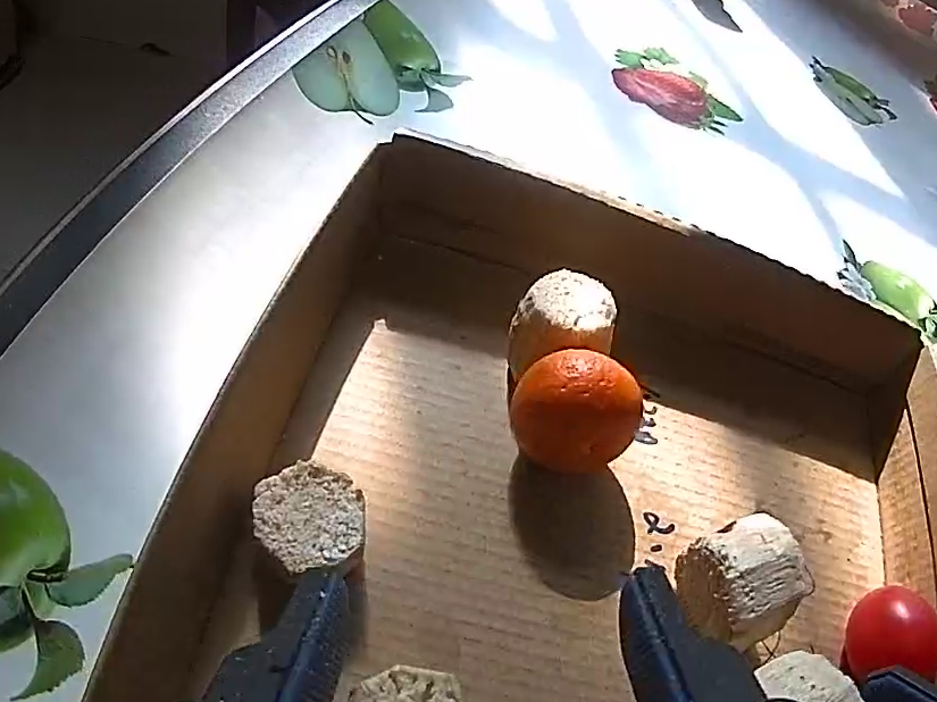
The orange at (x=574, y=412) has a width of 0.032 m.
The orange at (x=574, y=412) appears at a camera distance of 0.167 m.
